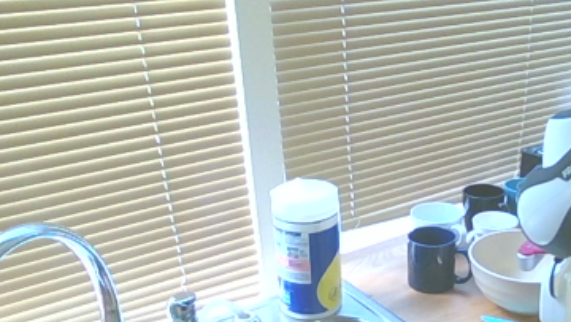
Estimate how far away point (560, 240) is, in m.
0.652
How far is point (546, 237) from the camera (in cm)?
66.2
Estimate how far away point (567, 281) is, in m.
0.756
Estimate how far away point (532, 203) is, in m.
0.668
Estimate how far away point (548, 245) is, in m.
0.666
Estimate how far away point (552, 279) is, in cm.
75.5
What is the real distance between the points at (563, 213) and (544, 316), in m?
0.194
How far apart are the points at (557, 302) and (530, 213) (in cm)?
15.4
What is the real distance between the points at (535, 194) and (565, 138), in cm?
11.5
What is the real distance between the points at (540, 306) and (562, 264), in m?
0.059
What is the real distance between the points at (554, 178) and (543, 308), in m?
0.208
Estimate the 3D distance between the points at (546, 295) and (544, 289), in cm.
0.8
